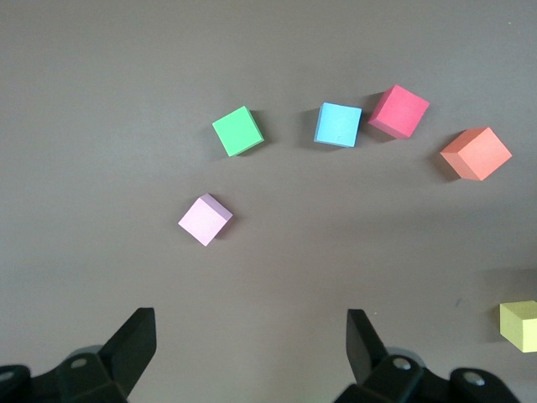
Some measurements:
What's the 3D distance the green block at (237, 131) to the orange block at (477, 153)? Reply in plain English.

In the real scene, the green block at (237, 131) and the orange block at (477, 153) are separated by 38.2 centimetres, point to point.

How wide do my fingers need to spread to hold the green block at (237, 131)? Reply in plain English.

The real width of the green block at (237, 131) is roughly 6.3 centimetres.

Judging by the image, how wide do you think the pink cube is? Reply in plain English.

The real width of the pink cube is roughly 6.3 centimetres.

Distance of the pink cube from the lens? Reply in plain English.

The camera is separated from the pink cube by 54.8 centimetres.

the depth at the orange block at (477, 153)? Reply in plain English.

The scene depth at the orange block at (477, 153) is 50.8 centimetres.

